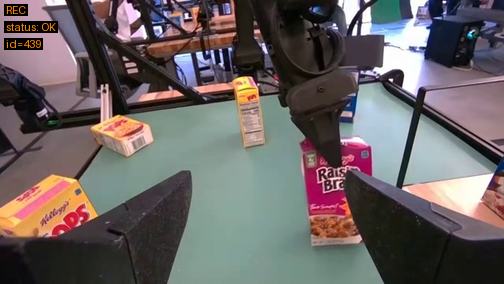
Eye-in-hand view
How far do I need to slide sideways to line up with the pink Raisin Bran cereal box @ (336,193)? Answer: 3.2 in right
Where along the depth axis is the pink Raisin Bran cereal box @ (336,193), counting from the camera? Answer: Roughly 10.7 in
